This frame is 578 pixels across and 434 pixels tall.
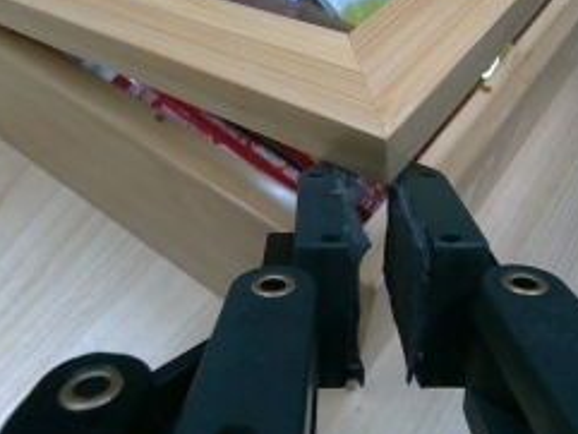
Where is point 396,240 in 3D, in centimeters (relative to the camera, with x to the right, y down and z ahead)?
(2.0, 0.4, 9.4)

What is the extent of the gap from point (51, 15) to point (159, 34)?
0.040m

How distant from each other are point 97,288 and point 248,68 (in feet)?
0.447

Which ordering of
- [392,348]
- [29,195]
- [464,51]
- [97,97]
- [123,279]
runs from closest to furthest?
1. [464,51]
2. [97,97]
3. [392,348]
4. [123,279]
5. [29,195]

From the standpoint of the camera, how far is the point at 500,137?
0.538 ft

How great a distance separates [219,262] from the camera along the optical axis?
174 millimetres

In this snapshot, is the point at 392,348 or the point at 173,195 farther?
the point at 392,348

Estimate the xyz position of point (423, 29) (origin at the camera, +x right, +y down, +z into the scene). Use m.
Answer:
(0.028, -0.038, 0.105)

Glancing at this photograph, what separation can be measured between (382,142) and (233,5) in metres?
0.049

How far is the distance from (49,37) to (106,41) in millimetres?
35

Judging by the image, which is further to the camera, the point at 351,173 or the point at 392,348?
the point at 392,348

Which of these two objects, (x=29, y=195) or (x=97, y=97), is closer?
(x=97, y=97)

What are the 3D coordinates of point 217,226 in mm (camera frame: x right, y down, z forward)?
(-20, 3, 150)

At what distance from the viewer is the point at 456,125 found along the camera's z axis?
0.139 m

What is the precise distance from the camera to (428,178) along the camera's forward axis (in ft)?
0.320

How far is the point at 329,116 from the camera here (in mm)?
90

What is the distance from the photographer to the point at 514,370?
6.1cm

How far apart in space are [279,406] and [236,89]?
6.3 centimetres

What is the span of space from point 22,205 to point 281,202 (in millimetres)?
154

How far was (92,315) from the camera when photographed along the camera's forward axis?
198mm

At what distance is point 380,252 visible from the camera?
112mm

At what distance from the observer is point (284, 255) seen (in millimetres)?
90

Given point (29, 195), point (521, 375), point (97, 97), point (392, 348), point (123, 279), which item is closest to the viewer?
point (521, 375)
